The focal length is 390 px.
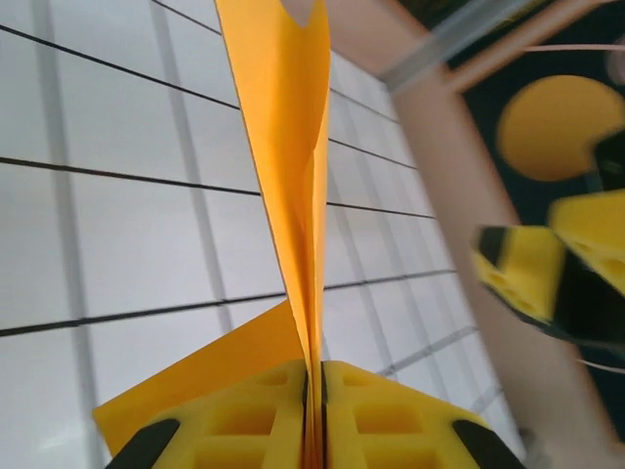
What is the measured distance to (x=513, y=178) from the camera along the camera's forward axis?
0.695m

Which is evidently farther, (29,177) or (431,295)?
(431,295)

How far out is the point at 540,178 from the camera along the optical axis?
66.8 cm

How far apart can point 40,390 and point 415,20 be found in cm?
74.9

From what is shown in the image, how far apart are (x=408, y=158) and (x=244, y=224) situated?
46.3cm

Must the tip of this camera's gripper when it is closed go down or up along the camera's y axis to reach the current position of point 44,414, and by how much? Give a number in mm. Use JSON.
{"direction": "down", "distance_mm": 55}

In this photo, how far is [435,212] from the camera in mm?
711

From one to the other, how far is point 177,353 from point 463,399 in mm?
421

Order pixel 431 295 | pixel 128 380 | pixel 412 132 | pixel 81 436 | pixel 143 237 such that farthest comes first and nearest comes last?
pixel 412 132 → pixel 431 295 → pixel 143 237 → pixel 128 380 → pixel 81 436

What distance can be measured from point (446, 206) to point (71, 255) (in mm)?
677

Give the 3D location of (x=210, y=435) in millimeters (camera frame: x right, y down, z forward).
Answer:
(-16, 32, 62)

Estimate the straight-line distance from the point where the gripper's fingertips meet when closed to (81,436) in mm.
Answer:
175

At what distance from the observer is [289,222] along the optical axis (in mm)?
65

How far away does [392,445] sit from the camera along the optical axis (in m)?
0.059

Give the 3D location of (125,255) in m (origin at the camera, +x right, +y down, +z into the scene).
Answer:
(-0.122, 0.012, 0.254)

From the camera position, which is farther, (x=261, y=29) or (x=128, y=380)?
(x=128, y=380)

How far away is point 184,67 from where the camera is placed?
14.32 inches

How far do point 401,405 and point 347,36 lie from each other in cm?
70.7

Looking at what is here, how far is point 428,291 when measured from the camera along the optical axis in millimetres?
565

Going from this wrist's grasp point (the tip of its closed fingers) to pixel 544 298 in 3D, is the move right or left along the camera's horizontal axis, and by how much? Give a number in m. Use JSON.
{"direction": "right", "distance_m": 0.132}

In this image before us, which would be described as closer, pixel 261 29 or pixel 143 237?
pixel 261 29

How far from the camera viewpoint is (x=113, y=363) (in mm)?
224

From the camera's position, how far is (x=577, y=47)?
0.634 meters

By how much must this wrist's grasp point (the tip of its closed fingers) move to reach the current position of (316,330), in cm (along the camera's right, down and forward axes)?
(0.0, -1.8, -2.8)

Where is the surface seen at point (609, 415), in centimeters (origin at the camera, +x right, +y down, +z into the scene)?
(47.6, 28.5, 61.0)

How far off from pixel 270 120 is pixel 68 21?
0.320 meters

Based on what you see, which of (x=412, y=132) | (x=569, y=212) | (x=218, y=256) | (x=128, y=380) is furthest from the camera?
(x=412, y=132)
